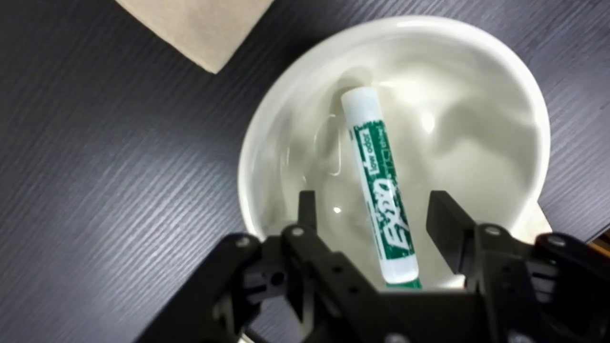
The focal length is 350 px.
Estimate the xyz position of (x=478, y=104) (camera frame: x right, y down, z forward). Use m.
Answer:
(0.076, -0.031, 0.157)

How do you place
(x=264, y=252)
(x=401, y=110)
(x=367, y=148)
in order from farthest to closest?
(x=401, y=110)
(x=367, y=148)
(x=264, y=252)

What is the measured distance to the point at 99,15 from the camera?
0.16 metres

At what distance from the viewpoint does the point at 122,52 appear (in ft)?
0.55

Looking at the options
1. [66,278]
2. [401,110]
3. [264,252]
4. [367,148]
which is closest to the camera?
[264,252]

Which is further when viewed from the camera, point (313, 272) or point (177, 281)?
point (177, 281)

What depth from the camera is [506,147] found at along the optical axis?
15.9 centimetres

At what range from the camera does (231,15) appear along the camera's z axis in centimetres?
16.4

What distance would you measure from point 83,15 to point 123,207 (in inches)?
3.95

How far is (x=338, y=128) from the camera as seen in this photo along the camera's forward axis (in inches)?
7.28

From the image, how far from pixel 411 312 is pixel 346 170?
0.365ft

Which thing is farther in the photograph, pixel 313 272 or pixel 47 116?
pixel 47 116

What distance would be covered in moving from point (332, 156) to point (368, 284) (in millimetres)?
108

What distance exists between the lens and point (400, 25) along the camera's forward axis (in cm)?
12.1

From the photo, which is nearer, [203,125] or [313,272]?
[313,272]

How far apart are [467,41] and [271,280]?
0.351 feet

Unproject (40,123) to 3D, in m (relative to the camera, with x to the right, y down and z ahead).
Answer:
(-0.135, -0.025, 0.177)

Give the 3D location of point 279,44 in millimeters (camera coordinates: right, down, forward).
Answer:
(-14, -64, 172)

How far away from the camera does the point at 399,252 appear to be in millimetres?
161

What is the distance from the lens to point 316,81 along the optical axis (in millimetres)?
148

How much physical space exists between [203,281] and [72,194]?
142 mm

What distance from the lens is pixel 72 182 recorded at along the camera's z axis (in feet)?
0.63
